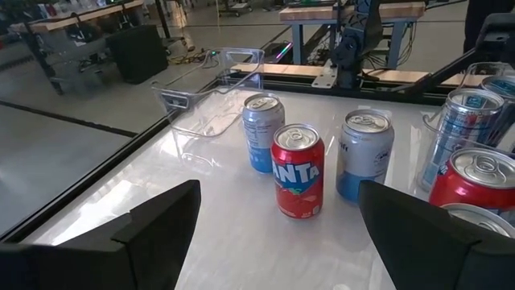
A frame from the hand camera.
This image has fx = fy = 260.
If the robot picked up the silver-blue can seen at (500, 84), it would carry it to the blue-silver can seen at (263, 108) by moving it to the left in the frame.
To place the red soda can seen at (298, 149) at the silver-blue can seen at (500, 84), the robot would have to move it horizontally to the right in the image.
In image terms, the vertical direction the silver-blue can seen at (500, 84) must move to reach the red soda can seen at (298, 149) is down.
